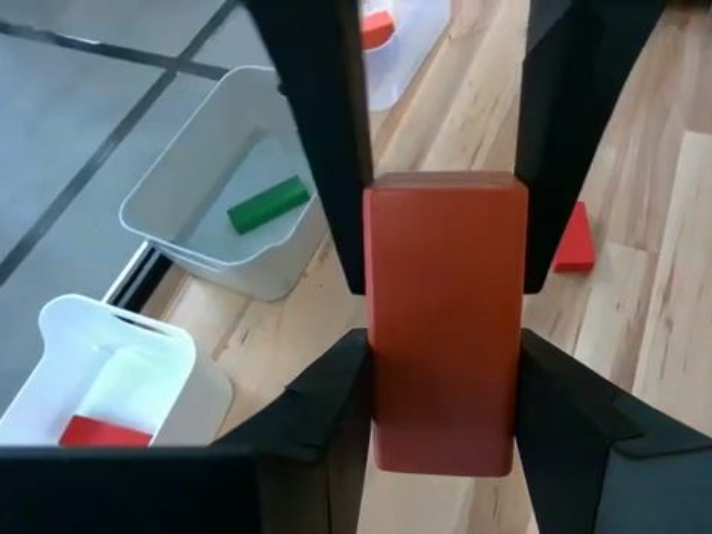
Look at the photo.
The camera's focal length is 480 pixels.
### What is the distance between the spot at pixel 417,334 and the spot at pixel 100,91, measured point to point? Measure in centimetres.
245.3 centimeters

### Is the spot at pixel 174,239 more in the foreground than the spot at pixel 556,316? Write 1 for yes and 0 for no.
0

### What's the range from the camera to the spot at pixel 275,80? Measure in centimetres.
46.4 centimeters

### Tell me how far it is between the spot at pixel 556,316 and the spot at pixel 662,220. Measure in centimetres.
13.1 centimeters

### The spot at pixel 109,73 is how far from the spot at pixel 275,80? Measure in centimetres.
212.2 centimeters

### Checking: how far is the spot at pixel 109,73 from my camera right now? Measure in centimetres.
220.5 centimeters

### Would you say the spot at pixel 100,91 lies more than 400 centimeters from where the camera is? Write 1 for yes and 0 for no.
0

